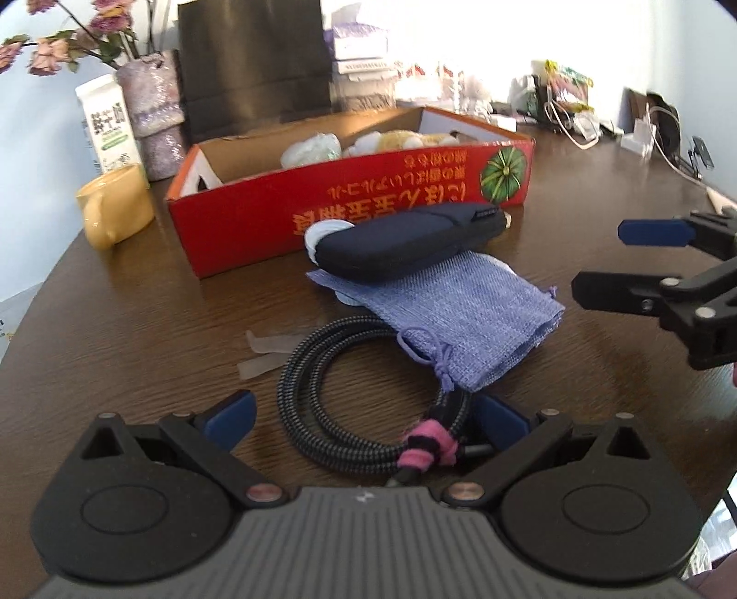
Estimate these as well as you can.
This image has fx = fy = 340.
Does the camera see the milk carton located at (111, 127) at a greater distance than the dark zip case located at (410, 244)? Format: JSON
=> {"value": true}
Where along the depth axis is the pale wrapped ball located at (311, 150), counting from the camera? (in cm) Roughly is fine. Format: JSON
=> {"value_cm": 34}
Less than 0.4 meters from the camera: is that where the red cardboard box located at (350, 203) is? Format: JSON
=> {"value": true}
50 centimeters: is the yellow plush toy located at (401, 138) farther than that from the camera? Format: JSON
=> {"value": false}
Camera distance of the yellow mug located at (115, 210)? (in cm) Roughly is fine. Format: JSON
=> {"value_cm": 31}
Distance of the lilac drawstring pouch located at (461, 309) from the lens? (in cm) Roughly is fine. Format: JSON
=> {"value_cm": 17}
